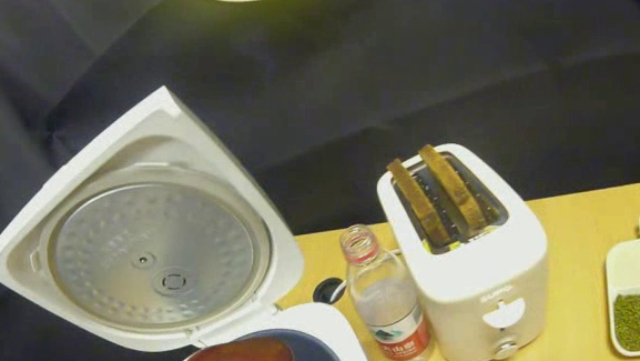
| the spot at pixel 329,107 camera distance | 21 inches |
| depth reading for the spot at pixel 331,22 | 18 inches |
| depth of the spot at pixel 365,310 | 12 inches |
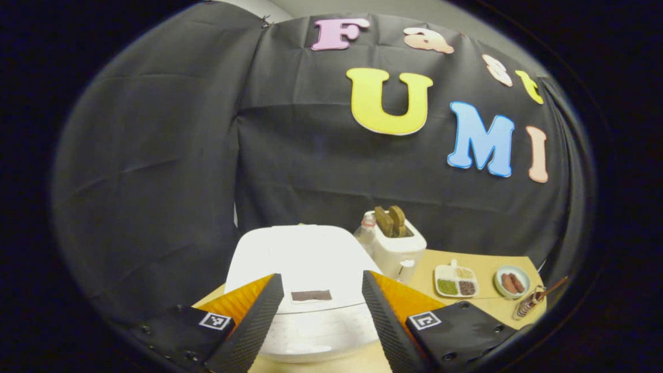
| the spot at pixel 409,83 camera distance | 18 inches |
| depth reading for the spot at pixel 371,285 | 5 inches |
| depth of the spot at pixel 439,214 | 20 inches |
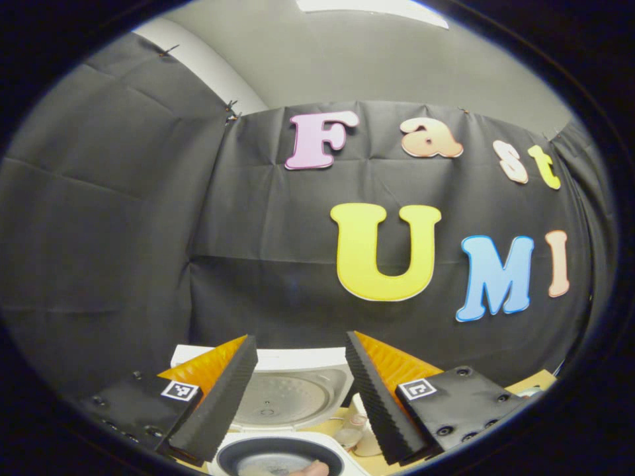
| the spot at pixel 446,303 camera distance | 22 inches |
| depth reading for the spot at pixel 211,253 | 29 inches |
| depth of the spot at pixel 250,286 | 27 inches |
